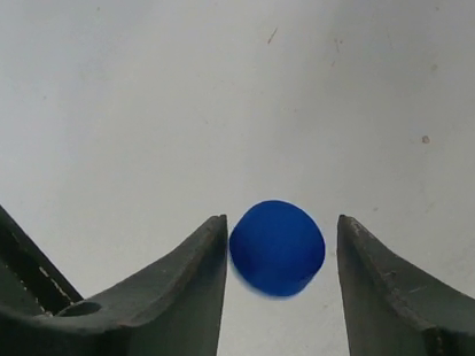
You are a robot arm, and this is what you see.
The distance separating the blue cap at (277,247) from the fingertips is 0.3 inches.
